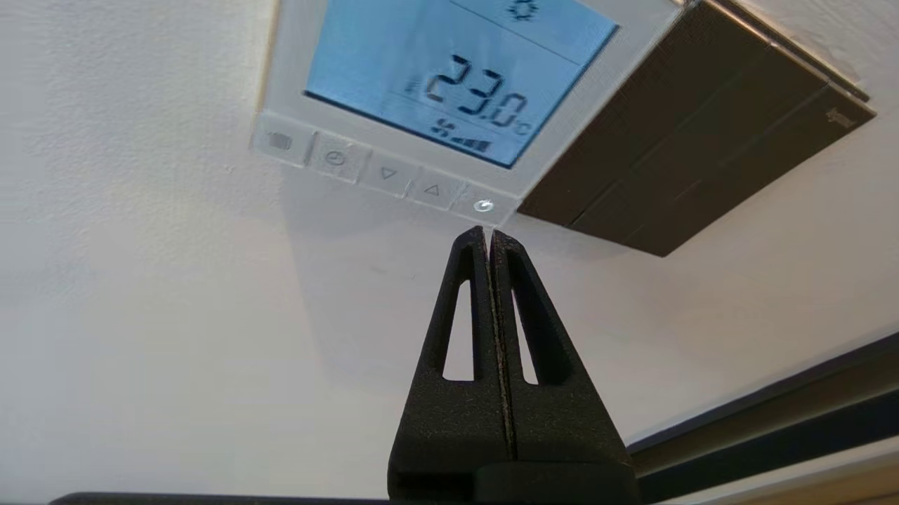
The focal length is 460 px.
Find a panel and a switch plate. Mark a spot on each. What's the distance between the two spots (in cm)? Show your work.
Panel: at (463, 105), depth ≈ 12.5 cm
Switch plate: at (692, 141), depth ≈ 14.3 cm
Difference in the image plane ≈ 7.3 cm
Depth difference = 14.3 - 12.5 = 1.8 cm
Total distance = √(difference in the image plane² + depth difference²) = √(7.3² + 1.8²) = 7.5 cm
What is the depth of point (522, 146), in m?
0.135
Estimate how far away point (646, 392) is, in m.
0.344
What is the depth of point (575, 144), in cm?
13.9
